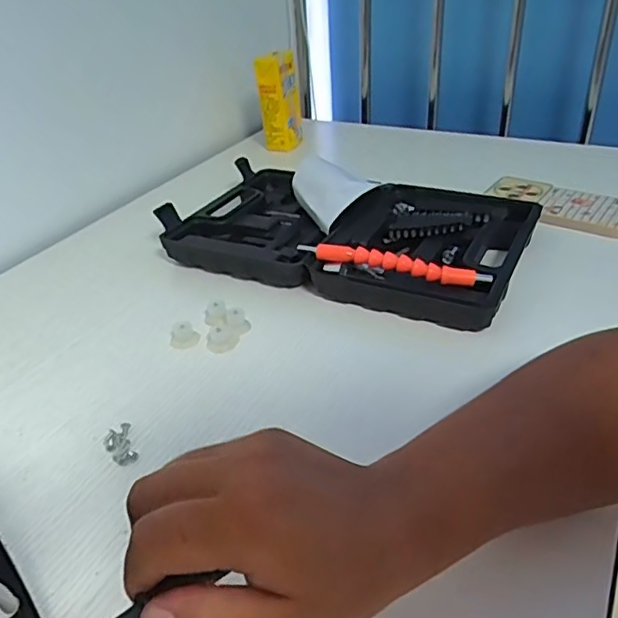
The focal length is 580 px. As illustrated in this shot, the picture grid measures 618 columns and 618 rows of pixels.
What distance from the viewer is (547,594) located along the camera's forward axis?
294 mm

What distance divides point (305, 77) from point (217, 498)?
106.4 cm

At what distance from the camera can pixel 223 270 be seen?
0.57m

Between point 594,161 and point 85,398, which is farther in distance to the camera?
point 594,161

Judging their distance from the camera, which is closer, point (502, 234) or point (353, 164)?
point (502, 234)

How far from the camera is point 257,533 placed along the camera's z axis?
0.19 m

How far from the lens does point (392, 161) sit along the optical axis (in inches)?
42.38

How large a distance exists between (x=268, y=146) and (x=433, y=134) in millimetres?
269

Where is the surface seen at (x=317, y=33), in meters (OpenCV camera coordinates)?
(0.017, -0.530, 1.113)

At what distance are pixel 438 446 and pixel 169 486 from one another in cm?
12.3

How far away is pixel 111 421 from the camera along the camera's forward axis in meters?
0.41

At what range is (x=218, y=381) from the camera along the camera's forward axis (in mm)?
450

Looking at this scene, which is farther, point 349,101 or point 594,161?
point 349,101

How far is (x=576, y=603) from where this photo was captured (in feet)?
0.95

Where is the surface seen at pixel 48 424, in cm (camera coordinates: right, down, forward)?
(-19.0, 8.4, 42.2)

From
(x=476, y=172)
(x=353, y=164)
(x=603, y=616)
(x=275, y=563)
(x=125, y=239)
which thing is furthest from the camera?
(x=353, y=164)

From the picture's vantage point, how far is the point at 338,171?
63.9 centimetres

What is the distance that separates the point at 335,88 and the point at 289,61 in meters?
0.33

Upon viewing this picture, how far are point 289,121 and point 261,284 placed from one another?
1.387 ft

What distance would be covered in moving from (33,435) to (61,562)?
11.7 cm

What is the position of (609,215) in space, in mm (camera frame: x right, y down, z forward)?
(320, -99, 618)

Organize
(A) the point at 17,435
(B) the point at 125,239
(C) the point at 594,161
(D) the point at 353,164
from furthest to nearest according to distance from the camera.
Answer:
(D) the point at 353,164
(C) the point at 594,161
(B) the point at 125,239
(A) the point at 17,435

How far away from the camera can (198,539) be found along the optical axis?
0.19 metres
